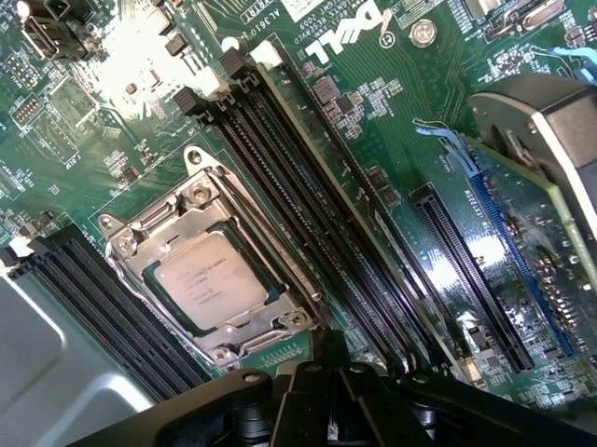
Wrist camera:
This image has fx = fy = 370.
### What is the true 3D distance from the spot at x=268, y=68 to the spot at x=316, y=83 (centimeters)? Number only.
2

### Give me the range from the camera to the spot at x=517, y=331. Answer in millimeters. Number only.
157

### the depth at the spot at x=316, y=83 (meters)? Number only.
0.13

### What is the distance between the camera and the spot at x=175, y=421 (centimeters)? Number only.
8

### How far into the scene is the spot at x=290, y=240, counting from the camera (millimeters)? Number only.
154

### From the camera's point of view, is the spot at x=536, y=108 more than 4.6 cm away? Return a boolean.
true

